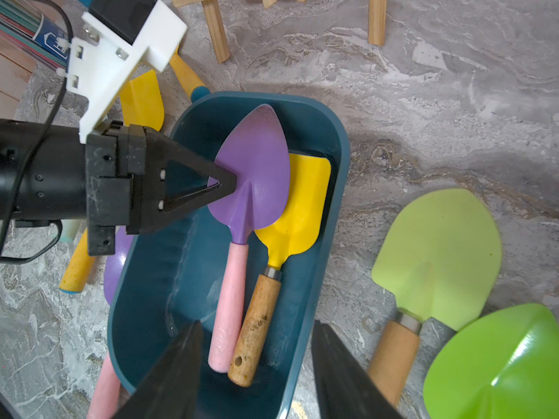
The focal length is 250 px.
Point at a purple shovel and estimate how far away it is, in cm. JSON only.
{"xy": [254, 153], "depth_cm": 21.8}
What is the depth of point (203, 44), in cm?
34.2
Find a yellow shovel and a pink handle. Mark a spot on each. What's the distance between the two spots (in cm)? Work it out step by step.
Yellow shovel: at (290, 237), depth ~ 22.4 cm
Pink handle: at (229, 310), depth ~ 21.3 cm
Offset in the image plane ~ 7.9 cm
Depth offset = 22.4 - 21.3 = 1.1 cm
Straight-line distance = sqrt(offset in the image plane**2 + depth offset**2) = sqrt(7.9**2 + 1.1**2) = 8.0 cm
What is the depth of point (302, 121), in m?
0.216
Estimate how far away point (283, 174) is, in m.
0.215
